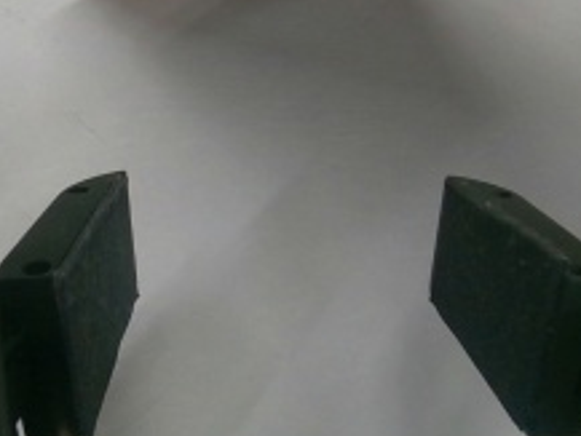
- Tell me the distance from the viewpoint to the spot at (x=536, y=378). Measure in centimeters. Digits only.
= 7.2
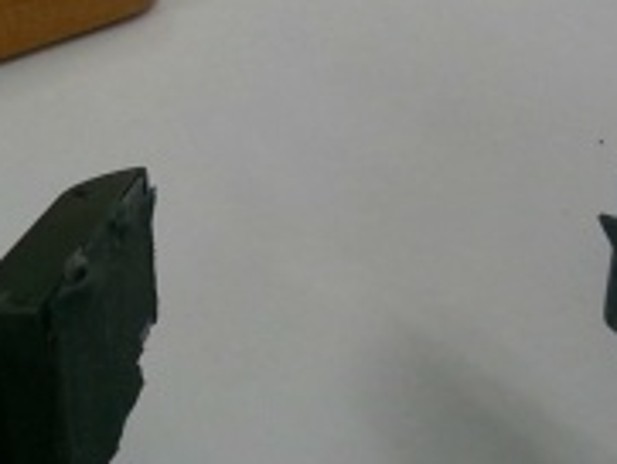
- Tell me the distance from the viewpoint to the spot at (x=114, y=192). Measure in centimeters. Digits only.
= 9.1
